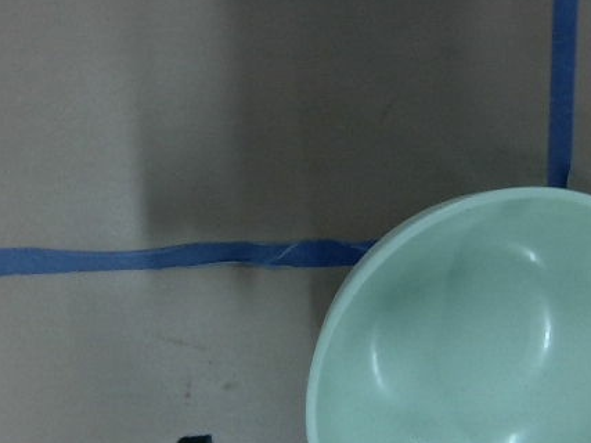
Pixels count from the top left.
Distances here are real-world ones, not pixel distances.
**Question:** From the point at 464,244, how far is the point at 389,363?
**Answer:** About 49 mm.

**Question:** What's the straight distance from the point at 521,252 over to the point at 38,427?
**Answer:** About 173 mm.

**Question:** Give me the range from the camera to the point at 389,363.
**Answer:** About 222 mm.

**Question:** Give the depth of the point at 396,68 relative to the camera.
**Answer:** About 210 mm.

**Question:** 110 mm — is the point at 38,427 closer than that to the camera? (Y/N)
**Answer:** N.

